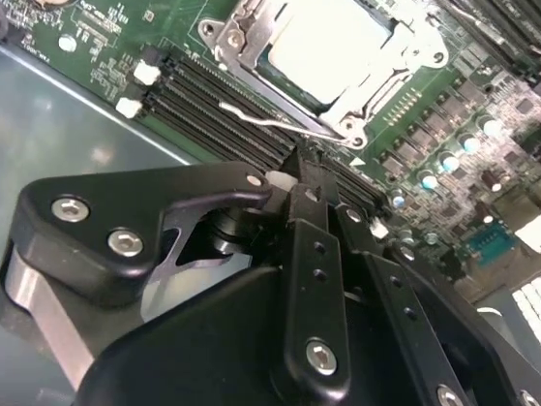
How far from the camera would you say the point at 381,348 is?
0.078m

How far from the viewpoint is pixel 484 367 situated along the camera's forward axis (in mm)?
86

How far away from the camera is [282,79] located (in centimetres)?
18.6

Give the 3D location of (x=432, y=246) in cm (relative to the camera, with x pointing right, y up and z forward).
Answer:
(10.3, -2.8, 24.3)

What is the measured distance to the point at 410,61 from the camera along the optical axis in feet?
0.571

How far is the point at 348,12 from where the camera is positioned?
16.1 cm

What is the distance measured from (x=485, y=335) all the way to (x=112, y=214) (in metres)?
0.090

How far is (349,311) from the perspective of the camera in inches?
3.43

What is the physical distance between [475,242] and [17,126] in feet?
0.893

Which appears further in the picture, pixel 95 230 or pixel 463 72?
pixel 463 72

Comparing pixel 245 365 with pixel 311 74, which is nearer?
pixel 245 365

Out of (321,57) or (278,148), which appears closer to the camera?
(321,57)

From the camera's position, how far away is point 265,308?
77 millimetres

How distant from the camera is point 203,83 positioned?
19.0 cm

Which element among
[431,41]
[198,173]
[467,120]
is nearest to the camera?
[198,173]

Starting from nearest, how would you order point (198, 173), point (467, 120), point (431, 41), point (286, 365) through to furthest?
point (286, 365)
point (198, 173)
point (431, 41)
point (467, 120)

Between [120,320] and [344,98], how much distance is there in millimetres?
149

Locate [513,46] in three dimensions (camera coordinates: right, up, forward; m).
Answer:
(0.112, 0.072, 0.169)

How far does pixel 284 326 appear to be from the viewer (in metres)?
0.067

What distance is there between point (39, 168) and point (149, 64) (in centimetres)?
10.2

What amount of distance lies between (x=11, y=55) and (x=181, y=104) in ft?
0.267

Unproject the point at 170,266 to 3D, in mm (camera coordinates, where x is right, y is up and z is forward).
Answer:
(-25, -16, 96)
